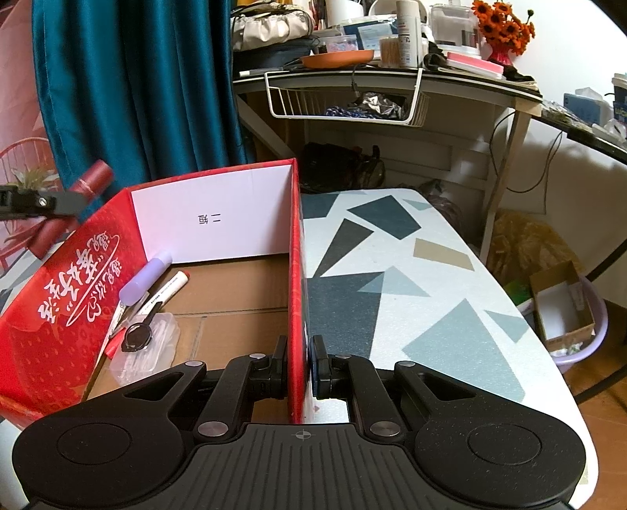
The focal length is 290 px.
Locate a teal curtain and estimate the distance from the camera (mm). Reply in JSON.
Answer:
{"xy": [133, 86], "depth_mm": 440}

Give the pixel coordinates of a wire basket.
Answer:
(344, 98)

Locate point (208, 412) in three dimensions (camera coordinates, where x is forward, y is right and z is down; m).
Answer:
(0.061, -0.022, 0.032)

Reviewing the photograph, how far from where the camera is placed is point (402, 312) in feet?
0.989

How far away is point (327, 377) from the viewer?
0.292 feet

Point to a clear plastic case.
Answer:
[151, 349]

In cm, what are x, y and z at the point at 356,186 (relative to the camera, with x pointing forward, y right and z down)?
(93.6, 17.6, -29.1)

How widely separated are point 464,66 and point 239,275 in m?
0.529

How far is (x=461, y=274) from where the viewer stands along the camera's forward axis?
33.9cm

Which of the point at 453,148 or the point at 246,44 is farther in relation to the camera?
the point at 453,148

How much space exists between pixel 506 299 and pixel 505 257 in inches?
24.63

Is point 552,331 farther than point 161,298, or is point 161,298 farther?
point 552,331

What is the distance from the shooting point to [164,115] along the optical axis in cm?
49.3

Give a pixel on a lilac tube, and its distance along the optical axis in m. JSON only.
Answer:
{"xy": [145, 277], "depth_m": 0.323}

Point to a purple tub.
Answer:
(601, 320)

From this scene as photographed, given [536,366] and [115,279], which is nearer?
[536,366]

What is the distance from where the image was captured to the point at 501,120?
74.3cm

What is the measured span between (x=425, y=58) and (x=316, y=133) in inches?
30.46

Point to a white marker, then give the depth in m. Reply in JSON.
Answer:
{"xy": [166, 292], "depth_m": 0.323}

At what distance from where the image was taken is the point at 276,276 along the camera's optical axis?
35.0 centimetres

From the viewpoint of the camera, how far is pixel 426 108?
0.529 m

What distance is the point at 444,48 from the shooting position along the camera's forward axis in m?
0.609

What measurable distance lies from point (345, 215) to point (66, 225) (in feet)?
1.353
